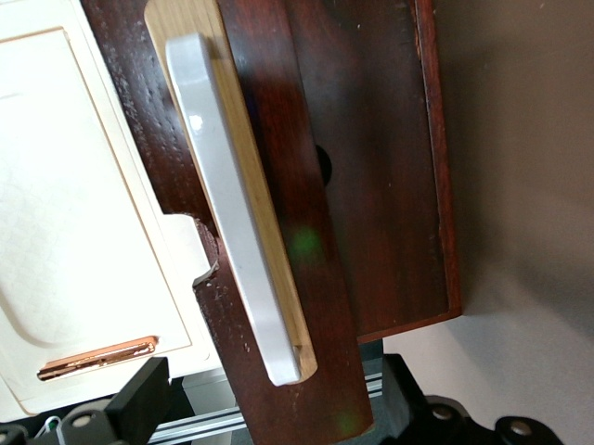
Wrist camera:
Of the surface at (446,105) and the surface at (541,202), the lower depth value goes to the surface at (541,202).
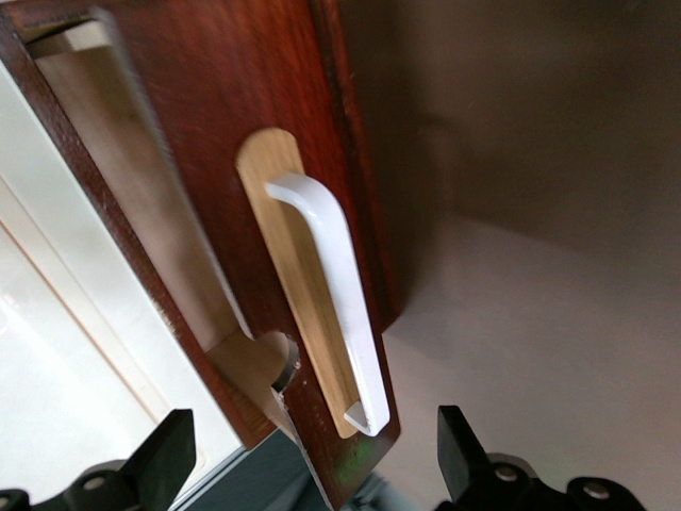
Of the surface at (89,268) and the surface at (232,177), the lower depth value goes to the surface at (232,177).
